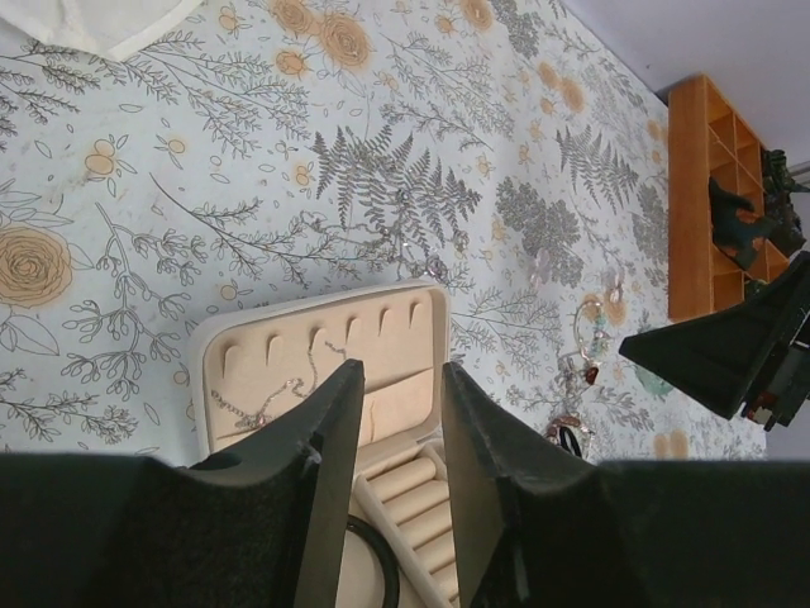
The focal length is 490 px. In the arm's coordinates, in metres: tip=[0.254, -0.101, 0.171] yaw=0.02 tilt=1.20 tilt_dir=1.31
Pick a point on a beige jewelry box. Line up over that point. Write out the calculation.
Beige jewelry box: pixel (260, 360)
Spot straight below the gripper: (250, 393)
Offset right in the picture ≈ 0.001 m
Offset up in the picture ≈ 0.017 m
Picture right, in the arm's axes = (cos(yaw), sin(yaw)) = (cos(0.02), sin(0.02)) = (1.000, 0.020)
Picture up, in the arm's axes = (-sin(yaw), cos(yaw)) = (-0.020, 1.000)
Move = offset right × picture right + offset up × picture up = 0.001 × (1.000, 0.020) + 0.017 × (-0.020, 1.000) = (0.001, 0.017) m
Goal = tip + move = (0.254, -0.101) + (0.001, 0.017) = (0.255, -0.084) m
Length of the move = √(0.001² + 0.017²) = 0.017 m
Lined up before the move (within 0.02 m)? 0.017 < 0.02, so yes
